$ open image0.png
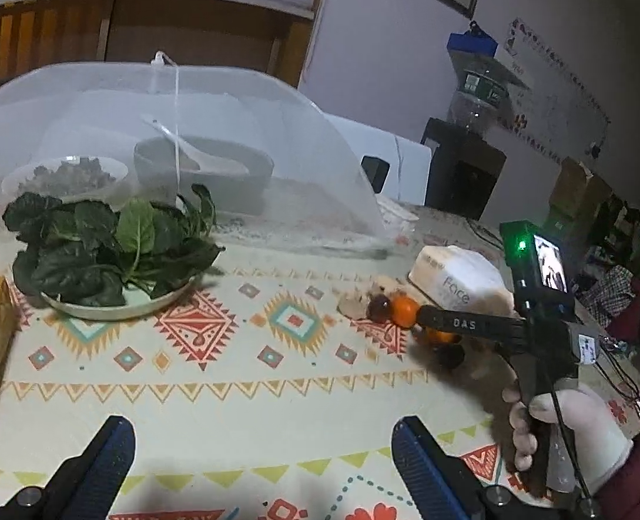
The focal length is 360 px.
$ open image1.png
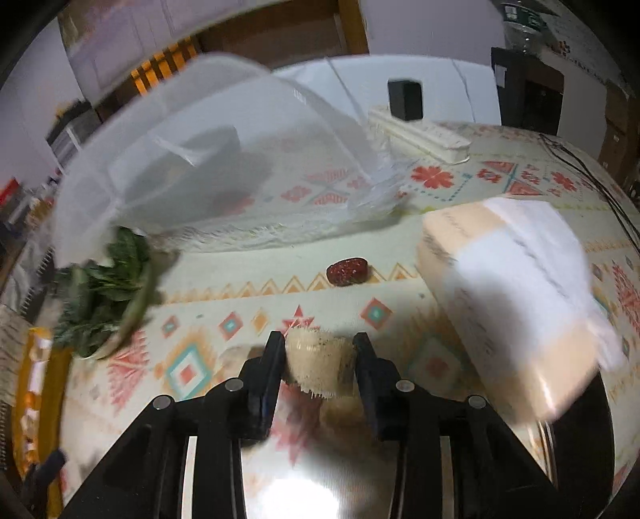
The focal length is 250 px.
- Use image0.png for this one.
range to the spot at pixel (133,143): 431 mm
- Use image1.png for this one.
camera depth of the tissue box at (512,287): 94 mm
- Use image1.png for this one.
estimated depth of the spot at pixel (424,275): 164 mm
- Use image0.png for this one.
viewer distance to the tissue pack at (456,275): 416 mm
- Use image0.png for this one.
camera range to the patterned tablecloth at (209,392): 233 mm
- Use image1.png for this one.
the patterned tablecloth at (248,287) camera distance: 209 mm
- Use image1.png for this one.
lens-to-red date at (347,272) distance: 176 mm
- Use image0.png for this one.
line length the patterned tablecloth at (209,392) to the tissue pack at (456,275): 314 mm
